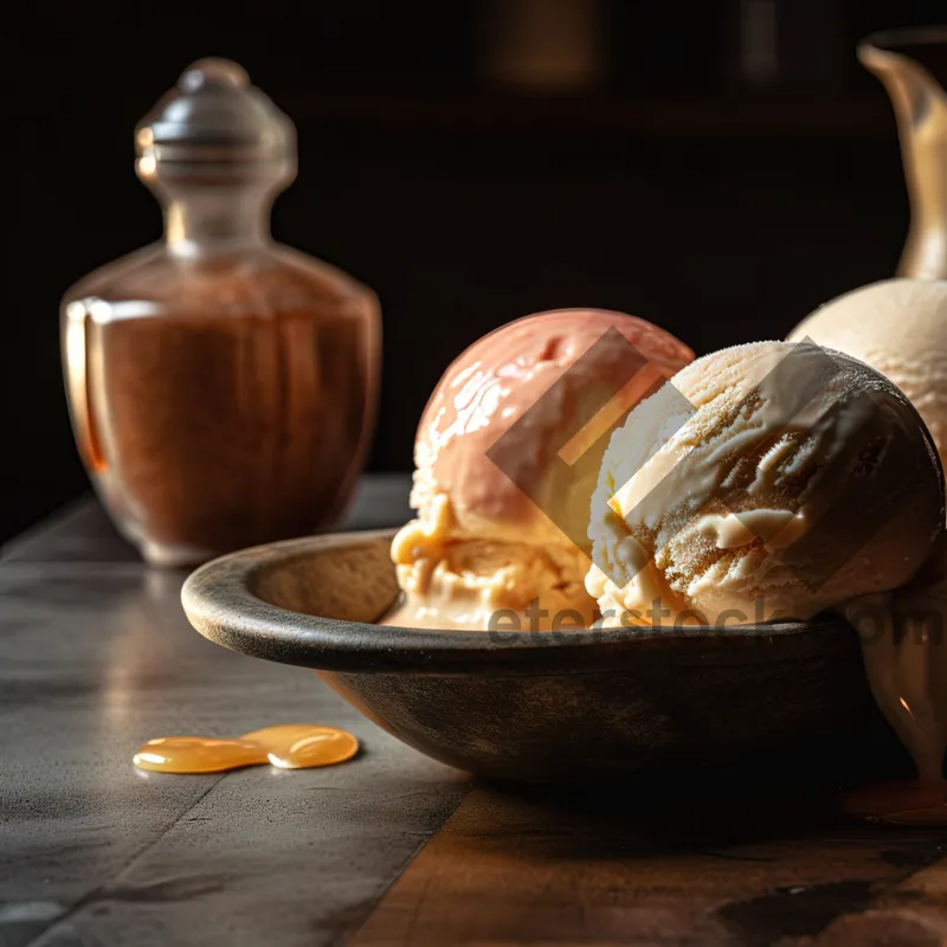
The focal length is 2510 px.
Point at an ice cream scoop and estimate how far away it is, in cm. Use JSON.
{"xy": [791, 521], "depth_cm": 40.4}
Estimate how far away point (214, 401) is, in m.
0.588
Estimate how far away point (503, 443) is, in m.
0.443
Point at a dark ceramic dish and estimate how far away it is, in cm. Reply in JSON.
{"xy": [710, 667], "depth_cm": 38.1}
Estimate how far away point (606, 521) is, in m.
0.418
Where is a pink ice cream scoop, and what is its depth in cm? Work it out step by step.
Location: (521, 463)
Edge pixels: (431, 622), (604, 310)
Span in pixels = sqrt((604 - 431)^2 + (622 - 310)^2) = 357 px
Real span: about 6.4 cm
Distance from the camera = focal length * real span / span in pixels = 2510 * 6.4 / 357 = 45.0 cm
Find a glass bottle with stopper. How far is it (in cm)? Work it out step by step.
Location: (219, 346)
Edge pixels: (214, 59), (223, 549)
Span in pixels = sqrt((223 - 214)^2 + (549 - 59)^2) = 490 px
Real span: about 11.7 cm
Distance from the camera = focal length * real span / span in pixels = 2510 * 11.7 / 490 = 59.9 cm
